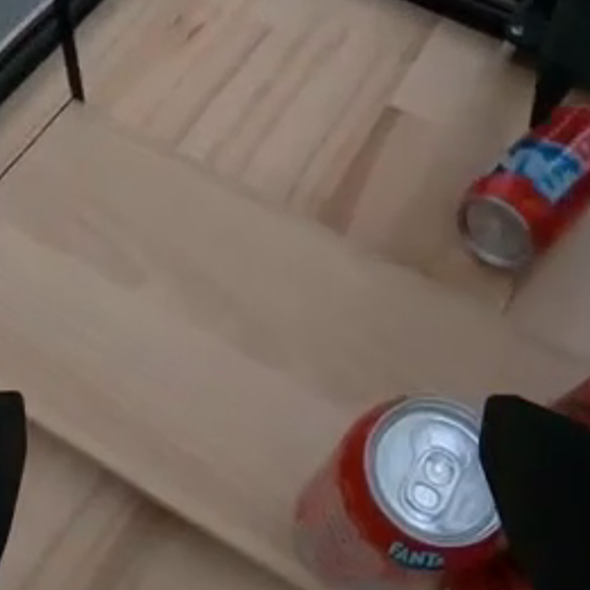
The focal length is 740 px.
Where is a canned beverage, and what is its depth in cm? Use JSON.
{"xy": [523, 203], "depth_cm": 44.5}
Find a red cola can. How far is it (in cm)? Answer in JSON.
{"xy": [398, 520], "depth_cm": 25.6}
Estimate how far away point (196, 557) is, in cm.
40.5
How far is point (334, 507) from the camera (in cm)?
28.6
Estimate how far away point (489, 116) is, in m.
0.56
